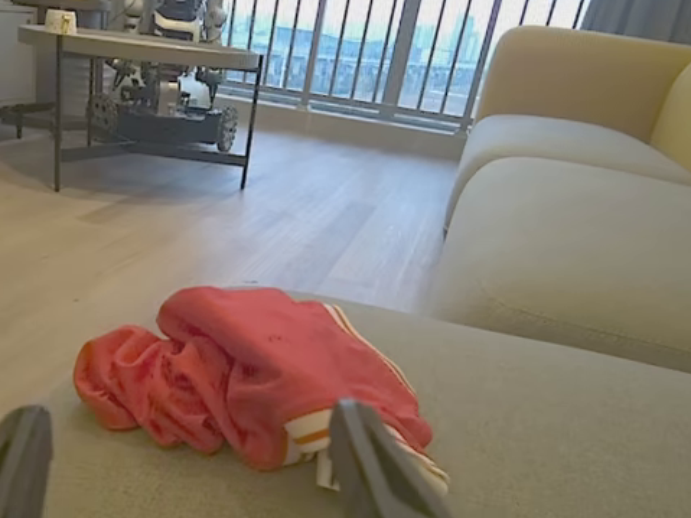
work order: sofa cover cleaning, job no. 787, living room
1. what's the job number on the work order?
the job number is 787.
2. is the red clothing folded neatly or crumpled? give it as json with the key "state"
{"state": "crumpled"}
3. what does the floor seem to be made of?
it looks like light wood or wood-style planks.
4. By how much does the camera's distance to the surface at (318, 20) exceed its distance to the garment at (257, 377)?
~12.9 ft
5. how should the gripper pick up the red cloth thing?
pinch a bunched-up fold of the fabric and lift it slowly so it doesn't slip or snag.
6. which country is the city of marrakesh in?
marrakesh is in morocco.
